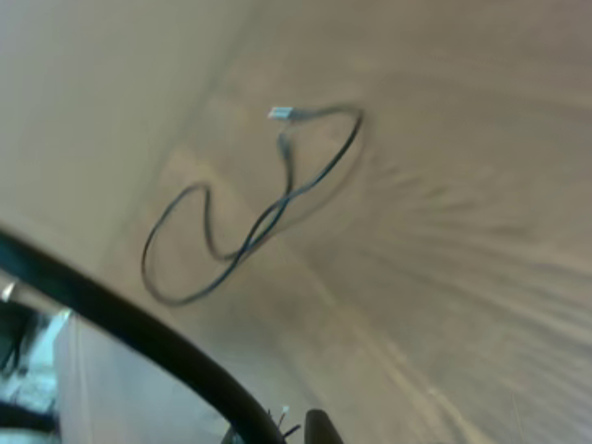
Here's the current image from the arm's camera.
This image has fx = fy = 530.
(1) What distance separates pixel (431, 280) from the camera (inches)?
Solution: 15.2 in.
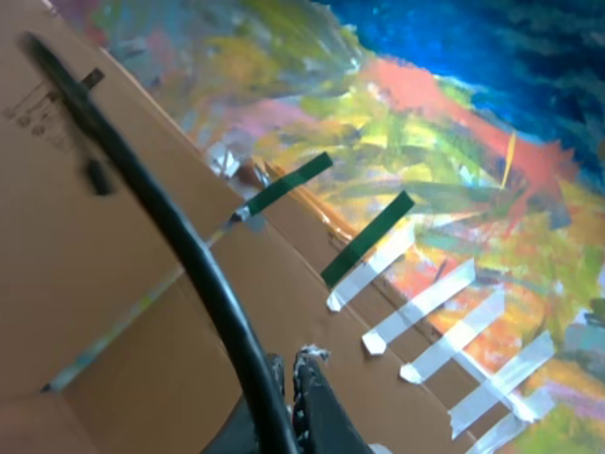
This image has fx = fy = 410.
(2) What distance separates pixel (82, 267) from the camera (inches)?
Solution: 32.2 in.
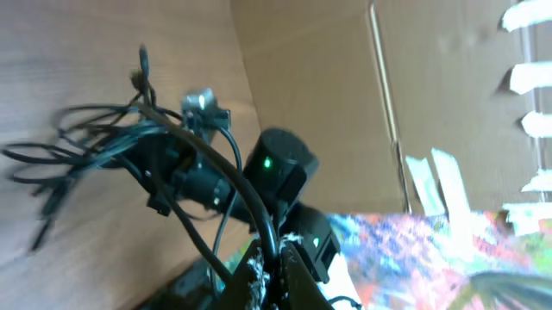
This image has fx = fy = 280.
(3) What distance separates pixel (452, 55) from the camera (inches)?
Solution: 27.2 in.
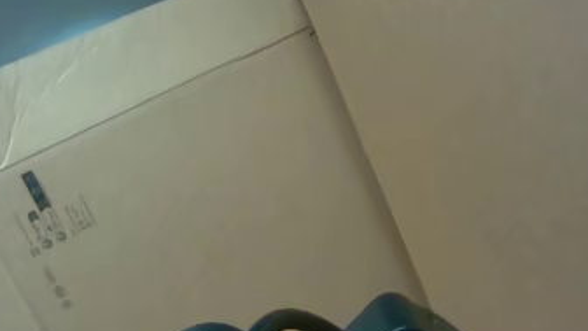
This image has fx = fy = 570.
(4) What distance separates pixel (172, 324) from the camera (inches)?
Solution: 39.4 in.
